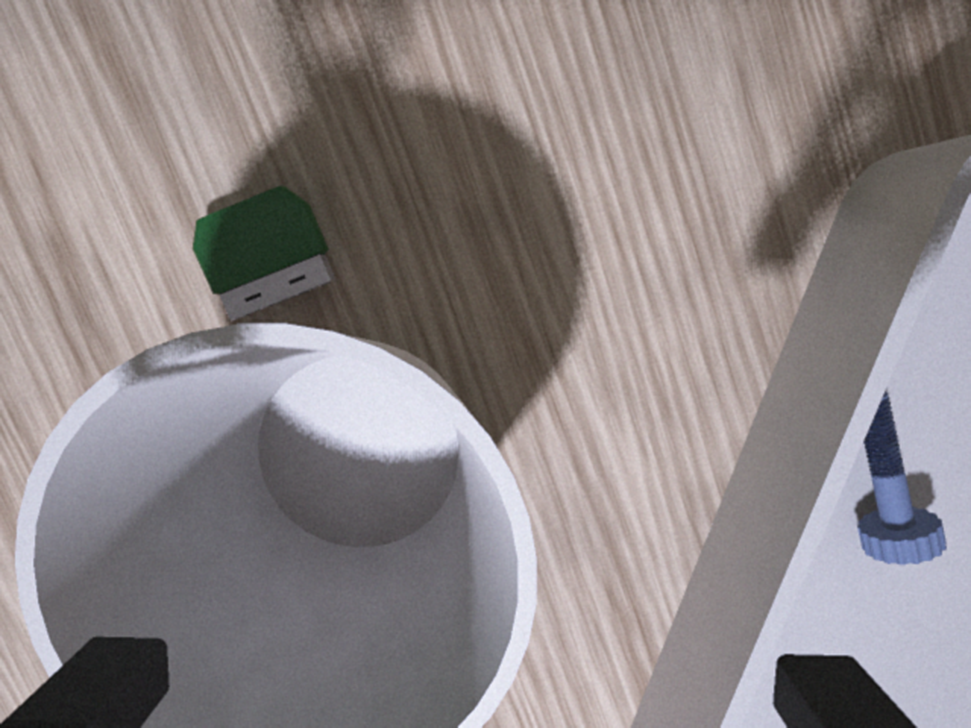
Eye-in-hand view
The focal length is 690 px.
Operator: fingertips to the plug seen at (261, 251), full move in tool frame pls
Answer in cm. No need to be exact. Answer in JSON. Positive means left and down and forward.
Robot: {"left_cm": 5, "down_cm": -6, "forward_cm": 8}
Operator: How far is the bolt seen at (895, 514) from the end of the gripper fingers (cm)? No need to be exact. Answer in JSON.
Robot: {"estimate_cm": 13}
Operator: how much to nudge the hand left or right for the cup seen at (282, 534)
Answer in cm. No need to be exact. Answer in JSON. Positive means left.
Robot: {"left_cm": 5}
